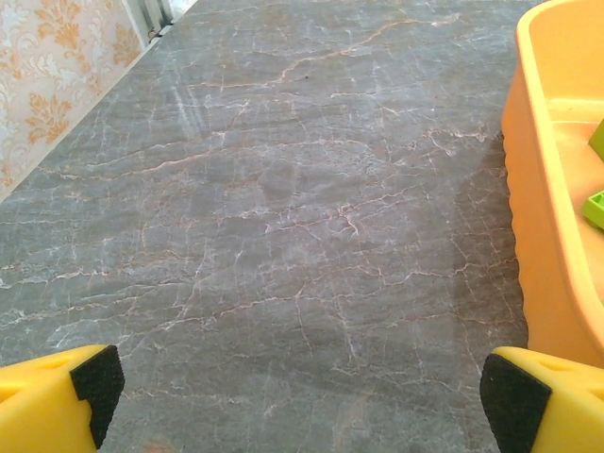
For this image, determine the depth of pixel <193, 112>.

The distance from the camera to pixel <193, 112> is 28.5 centimeters.

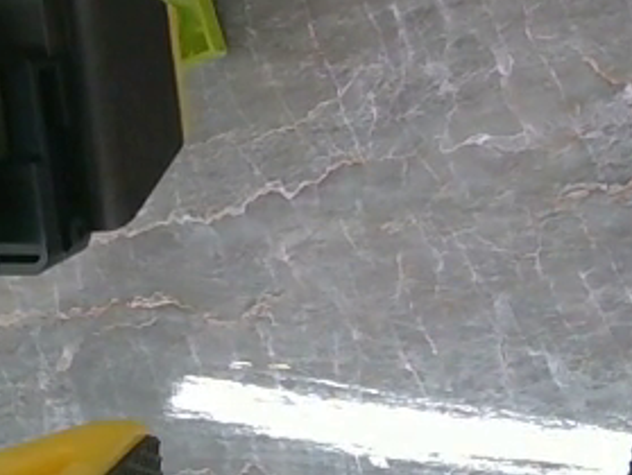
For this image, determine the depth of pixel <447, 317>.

The distance from the camera to pixel <447, 317> is 26.2 centimeters.

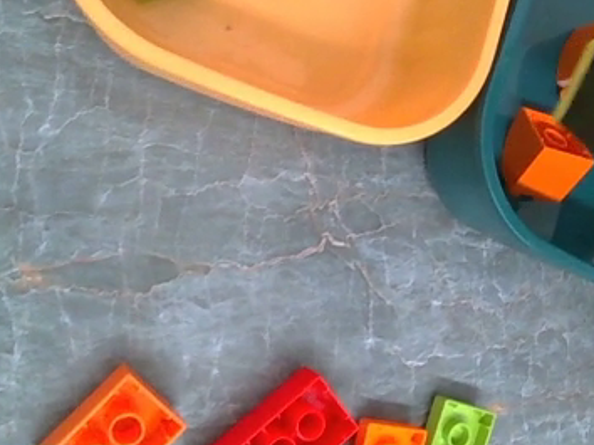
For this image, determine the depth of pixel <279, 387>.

The distance from the camera to pixel <279, 387> is 28.9 centimeters.

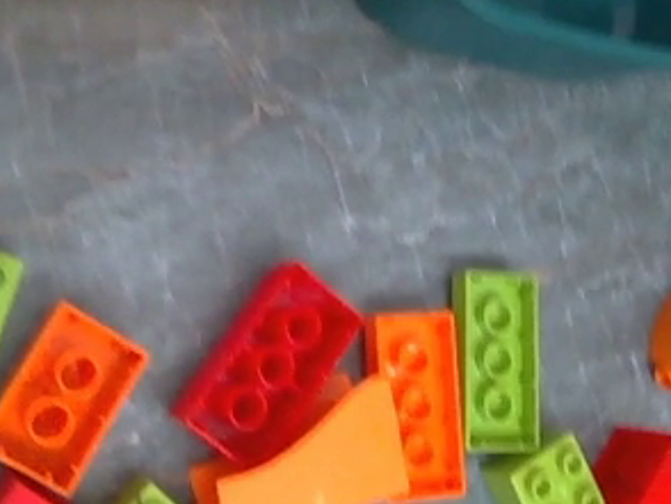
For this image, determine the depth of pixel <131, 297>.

The distance from the camera to pixel <131, 297> is 29.5 centimeters.

